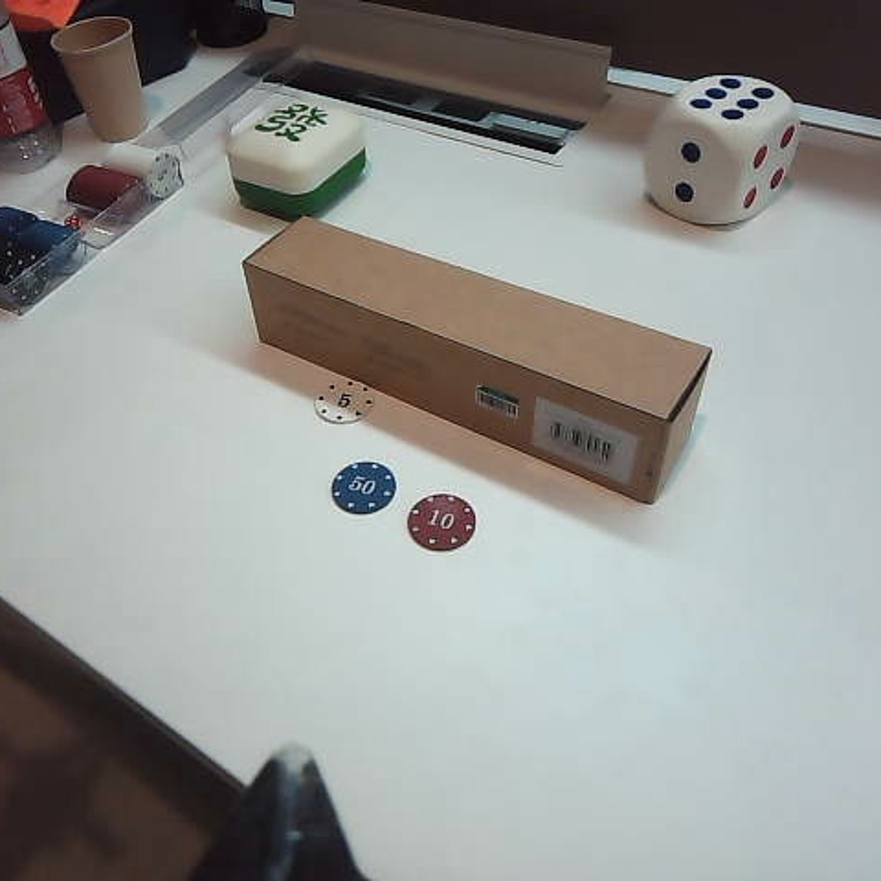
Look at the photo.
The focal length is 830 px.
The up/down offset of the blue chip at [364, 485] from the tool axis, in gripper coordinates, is 20 cm down.
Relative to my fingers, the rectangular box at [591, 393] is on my right.
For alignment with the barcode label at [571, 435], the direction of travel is right.
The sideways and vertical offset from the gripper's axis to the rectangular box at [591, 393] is 12 cm right and 13 cm down.
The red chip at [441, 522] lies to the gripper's right.
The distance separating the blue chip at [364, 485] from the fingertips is 40 cm.
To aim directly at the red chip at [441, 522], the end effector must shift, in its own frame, down.
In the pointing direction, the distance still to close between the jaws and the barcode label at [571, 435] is 34 cm.
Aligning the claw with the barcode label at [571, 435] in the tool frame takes 12 cm right and 16 cm down.
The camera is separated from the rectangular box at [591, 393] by 44 cm.
